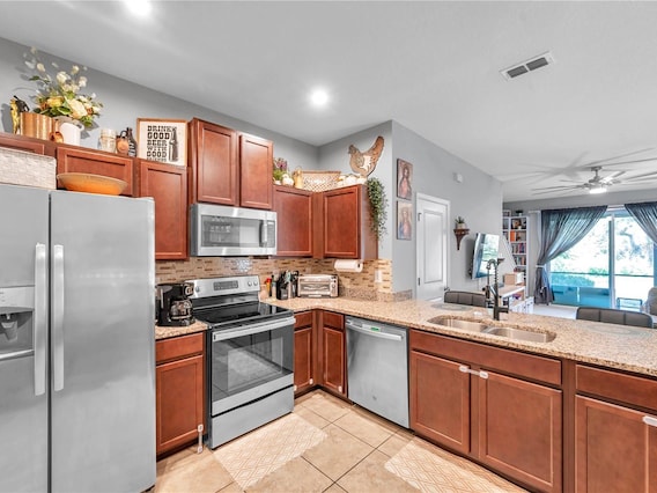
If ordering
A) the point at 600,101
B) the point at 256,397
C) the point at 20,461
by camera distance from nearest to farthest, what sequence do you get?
the point at 20,461
the point at 256,397
the point at 600,101

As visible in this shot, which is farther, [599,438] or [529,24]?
[529,24]

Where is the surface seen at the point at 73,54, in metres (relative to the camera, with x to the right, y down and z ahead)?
(-1.84, -1.38, 2.05)

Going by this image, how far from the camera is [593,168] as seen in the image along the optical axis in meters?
4.95

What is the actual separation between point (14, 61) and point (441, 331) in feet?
11.4

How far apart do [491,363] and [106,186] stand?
2.62 m

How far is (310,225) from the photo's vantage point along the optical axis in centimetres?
339

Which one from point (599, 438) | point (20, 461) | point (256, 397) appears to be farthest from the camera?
point (256, 397)

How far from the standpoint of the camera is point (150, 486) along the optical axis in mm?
1711

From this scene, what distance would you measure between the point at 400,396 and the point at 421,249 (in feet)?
5.86

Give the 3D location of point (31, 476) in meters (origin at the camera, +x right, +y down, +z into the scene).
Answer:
(-1.40, 1.08, 1.34)

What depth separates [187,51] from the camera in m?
2.06

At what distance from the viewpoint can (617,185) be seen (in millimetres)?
6296

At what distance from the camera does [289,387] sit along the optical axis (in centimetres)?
261

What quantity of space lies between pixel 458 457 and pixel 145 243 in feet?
8.31

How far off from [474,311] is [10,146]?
11.6 feet

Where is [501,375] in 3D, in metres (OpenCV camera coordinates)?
(1.07, 0.80, 1.93)

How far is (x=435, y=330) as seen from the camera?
2.22 meters

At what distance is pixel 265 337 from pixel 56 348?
1360mm

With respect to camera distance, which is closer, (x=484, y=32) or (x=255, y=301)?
(x=484, y=32)

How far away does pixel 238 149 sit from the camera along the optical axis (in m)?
2.67

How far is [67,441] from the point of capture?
4.73 feet

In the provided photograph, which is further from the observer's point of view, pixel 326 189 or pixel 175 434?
pixel 326 189
